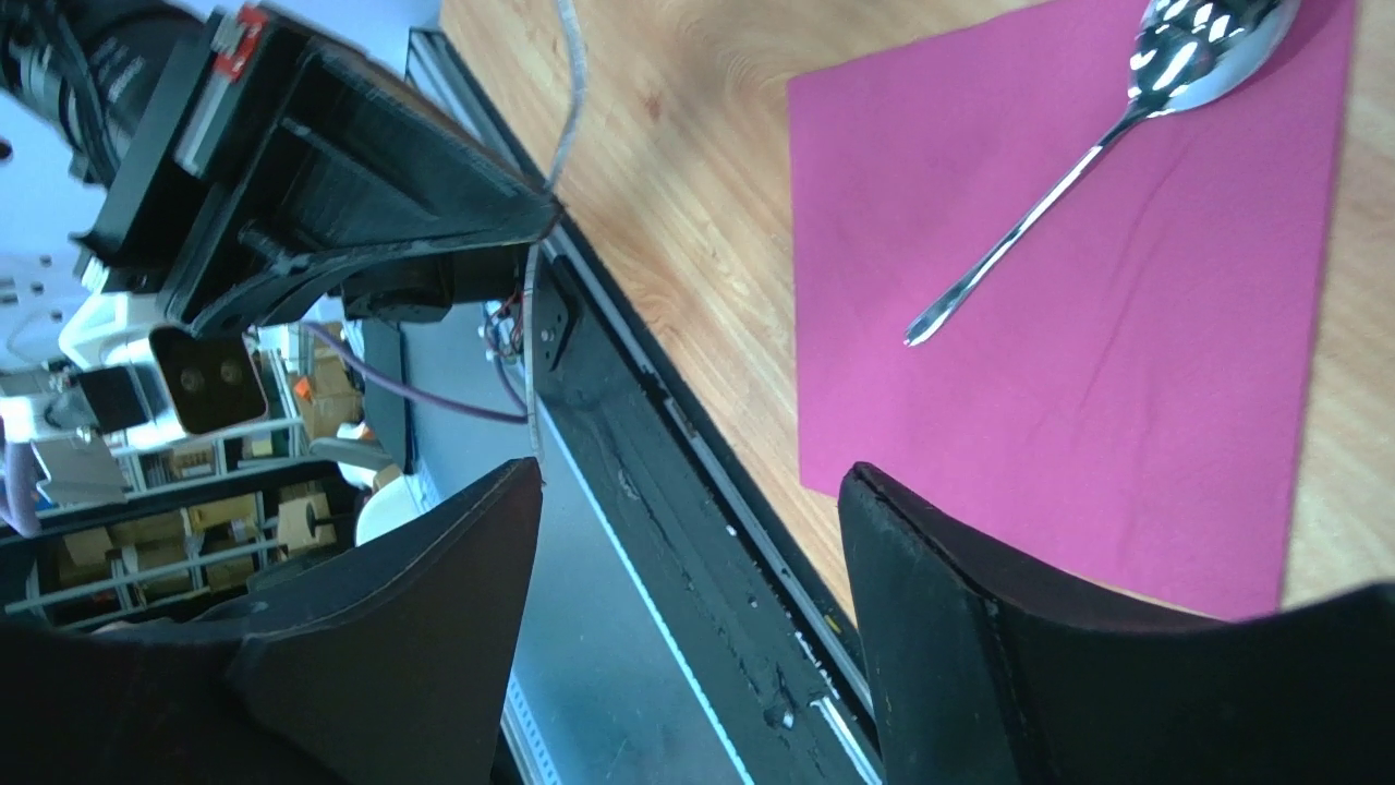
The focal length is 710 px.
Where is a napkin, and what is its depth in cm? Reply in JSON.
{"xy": [1087, 421], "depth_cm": 24.9}
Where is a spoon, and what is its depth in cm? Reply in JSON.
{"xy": [1208, 39], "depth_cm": 18.9}
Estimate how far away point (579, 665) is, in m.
0.632
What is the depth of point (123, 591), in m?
4.039
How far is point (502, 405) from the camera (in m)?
0.667
